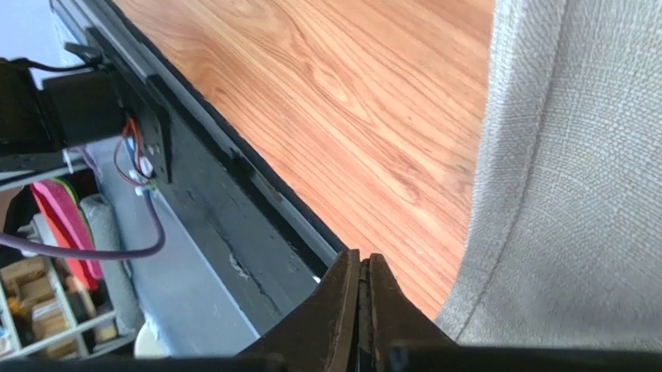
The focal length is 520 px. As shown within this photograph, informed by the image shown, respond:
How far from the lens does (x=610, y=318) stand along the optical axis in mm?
136

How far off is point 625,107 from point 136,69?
42.4cm

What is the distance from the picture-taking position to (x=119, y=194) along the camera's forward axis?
725 mm

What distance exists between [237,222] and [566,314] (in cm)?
25.0

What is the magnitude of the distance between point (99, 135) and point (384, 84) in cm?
35.5

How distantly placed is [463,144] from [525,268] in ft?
0.144

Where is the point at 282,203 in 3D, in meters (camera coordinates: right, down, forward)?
(-0.028, 0.011, 0.313)

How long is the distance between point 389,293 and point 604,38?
7.7cm

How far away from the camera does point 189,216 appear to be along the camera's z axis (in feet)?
1.451

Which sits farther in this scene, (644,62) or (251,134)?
(251,134)

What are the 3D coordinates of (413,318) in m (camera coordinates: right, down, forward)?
(0.015, 0.024, 0.092)

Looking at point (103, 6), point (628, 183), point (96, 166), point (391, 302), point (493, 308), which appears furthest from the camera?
point (96, 166)

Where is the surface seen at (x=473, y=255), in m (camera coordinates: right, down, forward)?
(0.049, 0.024, 0.175)

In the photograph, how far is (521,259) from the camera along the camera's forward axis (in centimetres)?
15.8

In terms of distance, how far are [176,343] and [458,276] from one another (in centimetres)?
63.4

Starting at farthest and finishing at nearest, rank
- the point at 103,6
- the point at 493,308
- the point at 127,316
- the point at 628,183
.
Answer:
the point at 127,316 → the point at 103,6 → the point at 493,308 → the point at 628,183

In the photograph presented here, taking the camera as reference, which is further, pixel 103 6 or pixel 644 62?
pixel 103 6

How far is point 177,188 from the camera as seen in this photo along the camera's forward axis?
44.6cm

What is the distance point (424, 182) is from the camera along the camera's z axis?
7.35 inches

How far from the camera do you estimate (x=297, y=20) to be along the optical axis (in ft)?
0.738

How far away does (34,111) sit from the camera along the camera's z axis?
16.82 inches

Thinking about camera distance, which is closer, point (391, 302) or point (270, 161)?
point (391, 302)

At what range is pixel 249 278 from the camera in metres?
0.365
